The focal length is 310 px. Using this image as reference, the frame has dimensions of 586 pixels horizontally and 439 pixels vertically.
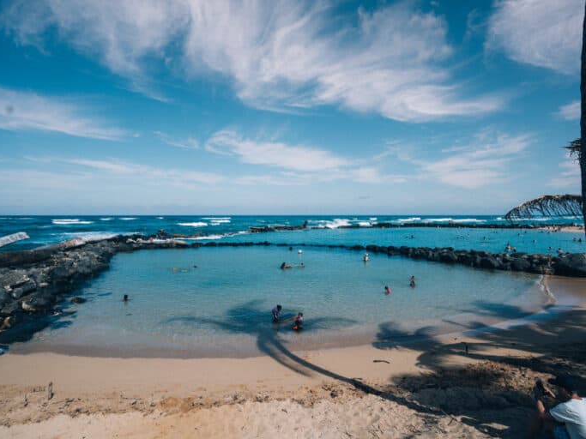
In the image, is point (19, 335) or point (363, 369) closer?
point (363, 369)

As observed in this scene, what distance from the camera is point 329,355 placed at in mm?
9386

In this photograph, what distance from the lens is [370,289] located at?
1806cm

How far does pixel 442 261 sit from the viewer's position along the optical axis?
28.8 m

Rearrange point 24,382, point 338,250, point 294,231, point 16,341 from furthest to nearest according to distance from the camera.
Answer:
point 294,231, point 338,250, point 16,341, point 24,382

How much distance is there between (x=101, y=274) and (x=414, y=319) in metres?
22.8

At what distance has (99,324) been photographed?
1272 centimetres

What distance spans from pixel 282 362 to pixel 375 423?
148 inches

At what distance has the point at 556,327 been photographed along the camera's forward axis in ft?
36.6

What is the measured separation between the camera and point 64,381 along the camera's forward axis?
8018mm

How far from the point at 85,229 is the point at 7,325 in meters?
63.9

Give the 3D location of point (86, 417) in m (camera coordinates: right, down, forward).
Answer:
(-4.16, 4.01, 6.25)

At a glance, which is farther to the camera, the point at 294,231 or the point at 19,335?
the point at 294,231

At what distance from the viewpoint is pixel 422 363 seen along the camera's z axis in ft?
27.8

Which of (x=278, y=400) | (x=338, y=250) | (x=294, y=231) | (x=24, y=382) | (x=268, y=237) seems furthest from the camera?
(x=294, y=231)

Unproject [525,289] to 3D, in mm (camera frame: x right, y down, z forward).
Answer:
(13738, 4136, 17865)

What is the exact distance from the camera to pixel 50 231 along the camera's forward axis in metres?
58.7

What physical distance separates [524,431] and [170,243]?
4287 centimetres

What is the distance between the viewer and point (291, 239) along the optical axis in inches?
2076

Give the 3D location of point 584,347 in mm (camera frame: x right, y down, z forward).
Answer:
(8511, 3743, 8795)

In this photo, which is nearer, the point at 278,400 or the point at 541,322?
the point at 278,400

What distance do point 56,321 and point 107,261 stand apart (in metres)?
17.9

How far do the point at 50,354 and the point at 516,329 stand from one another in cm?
1595
